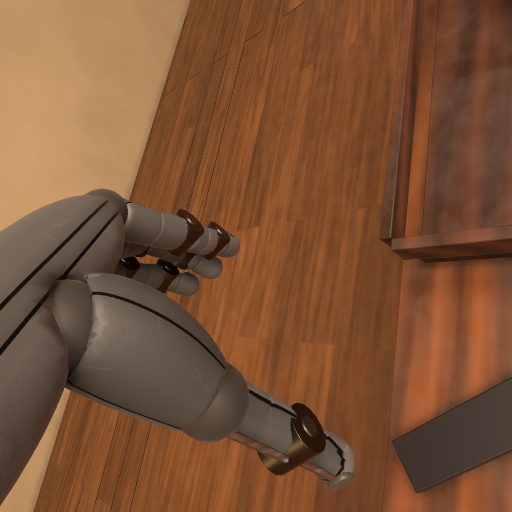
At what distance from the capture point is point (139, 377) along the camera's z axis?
0.254 feet

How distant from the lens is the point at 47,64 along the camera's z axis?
217.3cm

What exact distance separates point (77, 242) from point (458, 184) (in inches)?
20.33

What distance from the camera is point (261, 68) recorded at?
187.5cm

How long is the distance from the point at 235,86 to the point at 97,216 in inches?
81.43

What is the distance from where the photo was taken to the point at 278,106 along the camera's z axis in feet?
5.483

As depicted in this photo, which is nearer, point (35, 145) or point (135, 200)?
point (35, 145)

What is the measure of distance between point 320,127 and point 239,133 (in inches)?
19.35

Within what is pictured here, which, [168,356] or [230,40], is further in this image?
[230,40]

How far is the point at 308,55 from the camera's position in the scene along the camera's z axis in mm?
1645

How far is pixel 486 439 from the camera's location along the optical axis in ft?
1.295

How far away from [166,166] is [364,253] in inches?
57.28

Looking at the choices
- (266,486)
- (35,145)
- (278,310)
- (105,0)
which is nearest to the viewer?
(266,486)

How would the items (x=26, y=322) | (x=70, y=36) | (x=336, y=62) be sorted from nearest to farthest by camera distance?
(x=26, y=322) < (x=336, y=62) < (x=70, y=36)

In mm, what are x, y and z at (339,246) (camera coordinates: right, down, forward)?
(249, -28, 1198)

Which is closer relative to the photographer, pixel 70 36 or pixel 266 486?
pixel 266 486

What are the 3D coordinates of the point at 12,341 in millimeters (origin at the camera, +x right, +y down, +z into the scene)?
(-38, 13, 62)

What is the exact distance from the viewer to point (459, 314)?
18.31 inches

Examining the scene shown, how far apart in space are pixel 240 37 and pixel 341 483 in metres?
2.371

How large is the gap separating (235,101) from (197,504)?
5.478 ft

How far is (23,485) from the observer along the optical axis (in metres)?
1.935

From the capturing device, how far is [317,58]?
5.233 ft

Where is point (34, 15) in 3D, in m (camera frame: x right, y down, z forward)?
(-1.183, -1.284, 2.146)
